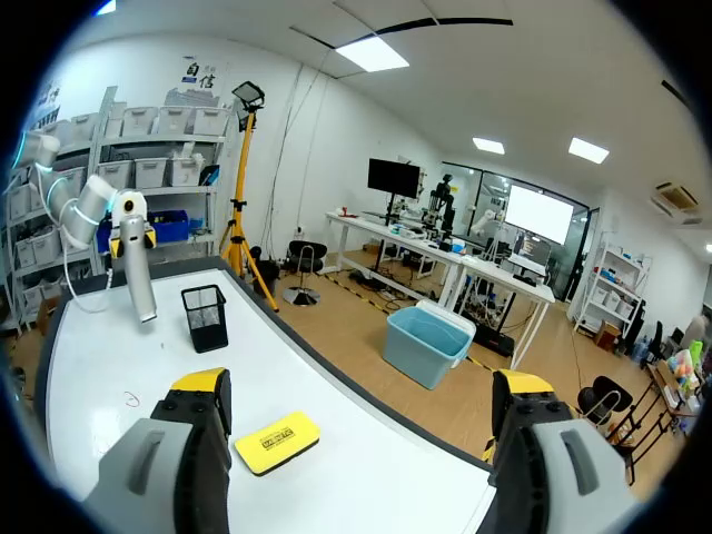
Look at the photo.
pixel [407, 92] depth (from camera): 2.58 m
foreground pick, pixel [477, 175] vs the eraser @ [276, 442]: the eraser @ [276, 442]
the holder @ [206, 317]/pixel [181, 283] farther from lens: pixel [181, 283]
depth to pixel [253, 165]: 2.18 m
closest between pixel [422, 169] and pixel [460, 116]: pixel [422, 169]
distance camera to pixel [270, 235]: 2.70 m
